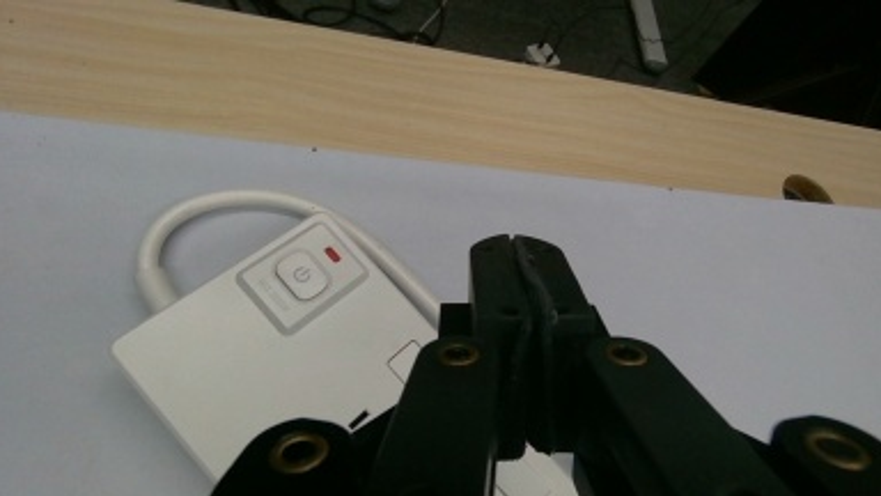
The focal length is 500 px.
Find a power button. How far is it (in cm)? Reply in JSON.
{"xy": [299, 272], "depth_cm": 17.8}
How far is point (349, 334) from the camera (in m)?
0.177
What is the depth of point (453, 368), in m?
0.072
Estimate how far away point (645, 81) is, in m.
1.285
